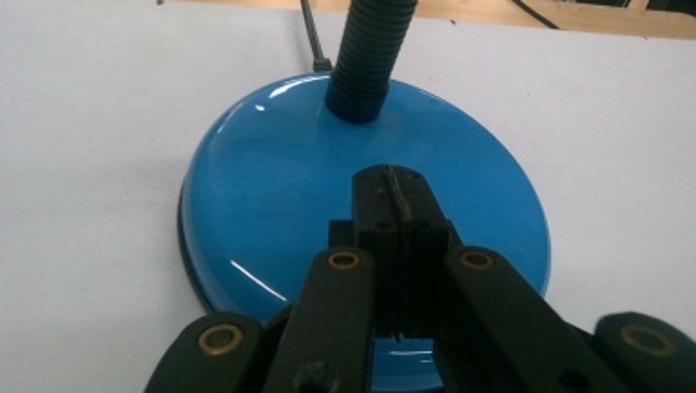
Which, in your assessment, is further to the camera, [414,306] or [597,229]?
[597,229]

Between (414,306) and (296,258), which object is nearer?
(414,306)

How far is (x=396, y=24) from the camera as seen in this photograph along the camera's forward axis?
0.448 ft

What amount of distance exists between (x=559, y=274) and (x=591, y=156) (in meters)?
0.097

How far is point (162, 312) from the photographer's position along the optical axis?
12.4 cm

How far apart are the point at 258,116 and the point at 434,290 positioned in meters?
0.103

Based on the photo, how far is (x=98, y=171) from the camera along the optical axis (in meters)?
0.152

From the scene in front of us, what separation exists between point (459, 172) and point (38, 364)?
15.0cm

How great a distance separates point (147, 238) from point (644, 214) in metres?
0.235

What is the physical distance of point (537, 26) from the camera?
35.8 centimetres

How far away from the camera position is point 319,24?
258mm

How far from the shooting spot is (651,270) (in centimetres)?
18.0

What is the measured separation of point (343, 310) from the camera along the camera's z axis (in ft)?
0.197

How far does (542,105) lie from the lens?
25.1 cm

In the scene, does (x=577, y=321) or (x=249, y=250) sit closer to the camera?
(x=249, y=250)

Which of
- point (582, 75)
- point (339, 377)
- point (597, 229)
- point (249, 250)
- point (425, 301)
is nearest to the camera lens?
point (339, 377)

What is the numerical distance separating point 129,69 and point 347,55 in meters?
0.117

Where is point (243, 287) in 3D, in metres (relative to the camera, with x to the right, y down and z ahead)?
(-0.030, 0.026, 0.113)

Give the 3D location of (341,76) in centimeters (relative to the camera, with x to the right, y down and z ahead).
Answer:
(-0.3, -4.7, 15.3)

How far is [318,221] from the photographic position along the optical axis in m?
0.128

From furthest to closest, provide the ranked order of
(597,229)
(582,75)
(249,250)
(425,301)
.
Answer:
(582,75)
(597,229)
(249,250)
(425,301)

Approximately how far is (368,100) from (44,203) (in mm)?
125

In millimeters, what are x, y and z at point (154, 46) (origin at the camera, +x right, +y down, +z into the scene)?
(-104, -81, 208)
